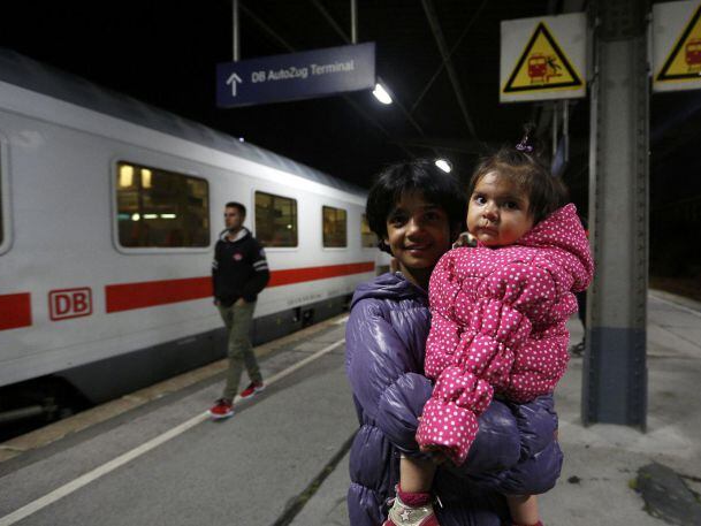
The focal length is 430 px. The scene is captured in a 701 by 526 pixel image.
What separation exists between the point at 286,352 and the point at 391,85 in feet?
21.5

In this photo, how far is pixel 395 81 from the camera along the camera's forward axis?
934 centimetres

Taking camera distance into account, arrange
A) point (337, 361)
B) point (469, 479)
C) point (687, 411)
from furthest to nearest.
point (337, 361) → point (687, 411) → point (469, 479)

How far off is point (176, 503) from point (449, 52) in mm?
7857

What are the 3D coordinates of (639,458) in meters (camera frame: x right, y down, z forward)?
(2.04, 1.38, 2.84)

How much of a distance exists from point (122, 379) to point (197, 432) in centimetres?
115

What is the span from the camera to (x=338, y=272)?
891 centimetres

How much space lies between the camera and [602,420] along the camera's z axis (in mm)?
3351

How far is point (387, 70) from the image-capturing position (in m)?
8.94

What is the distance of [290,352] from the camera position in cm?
615

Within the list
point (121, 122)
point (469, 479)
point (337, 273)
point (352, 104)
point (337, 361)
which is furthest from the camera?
point (352, 104)

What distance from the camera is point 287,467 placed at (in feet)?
10.1

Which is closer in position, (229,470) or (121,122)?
(229,470)

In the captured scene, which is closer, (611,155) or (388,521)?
(388,521)

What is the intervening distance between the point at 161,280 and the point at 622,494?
14.6 ft

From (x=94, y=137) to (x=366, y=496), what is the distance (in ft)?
13.6

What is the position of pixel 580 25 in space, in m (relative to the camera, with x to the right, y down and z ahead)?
(2.01, -2.07, 3.55)

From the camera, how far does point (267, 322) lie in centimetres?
647

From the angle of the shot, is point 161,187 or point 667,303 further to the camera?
point 667,303

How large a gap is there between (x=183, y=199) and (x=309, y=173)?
3175 millimetres

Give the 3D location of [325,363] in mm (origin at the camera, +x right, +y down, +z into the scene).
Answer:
(-313, 1302, 5598)

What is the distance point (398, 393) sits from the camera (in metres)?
0.92

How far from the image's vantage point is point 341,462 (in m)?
3.12
